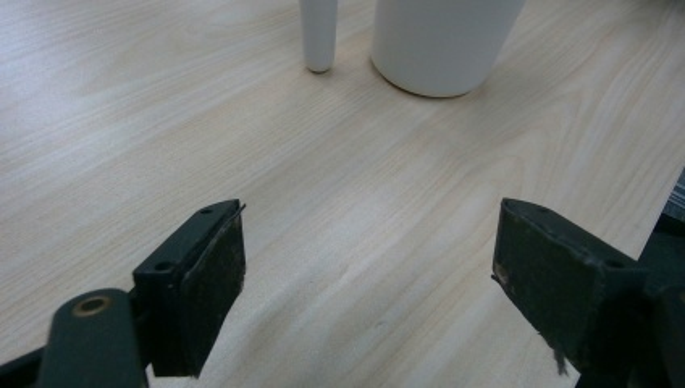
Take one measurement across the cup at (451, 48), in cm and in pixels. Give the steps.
Real size ≈ 6.7 cm
Edges: (372, 48), (500, 48)
Size in pixels = 500 - 372 = 128 px
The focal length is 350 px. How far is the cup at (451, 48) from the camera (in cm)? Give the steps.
Distance = focal length · real size / size in pixels = 350 · 6.7 / 128 = 18.3 cm
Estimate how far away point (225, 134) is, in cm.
17.0
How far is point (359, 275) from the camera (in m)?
0.13
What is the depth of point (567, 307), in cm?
6.9
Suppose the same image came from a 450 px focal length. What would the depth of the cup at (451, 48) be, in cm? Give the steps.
Distance = focal length · real size / size in pixels = 450 · 6.7 / 128 = 23.6 cm
